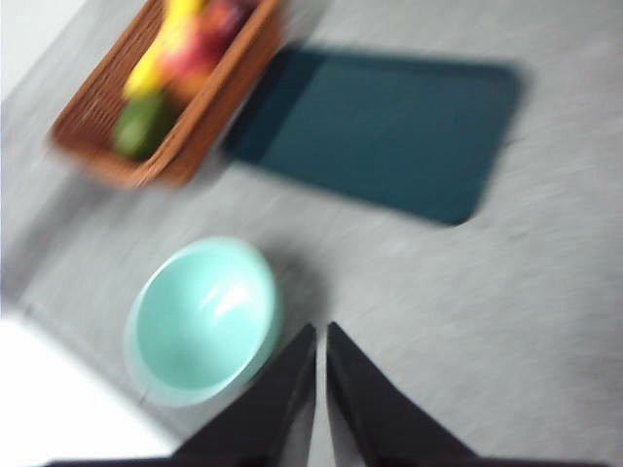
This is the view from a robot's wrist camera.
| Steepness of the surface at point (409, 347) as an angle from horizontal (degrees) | 0° |
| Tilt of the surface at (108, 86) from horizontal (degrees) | 74° |
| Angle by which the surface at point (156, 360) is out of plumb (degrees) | 18° |
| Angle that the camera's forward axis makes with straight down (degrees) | 34° |
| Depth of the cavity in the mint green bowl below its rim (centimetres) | 5.5 cm |
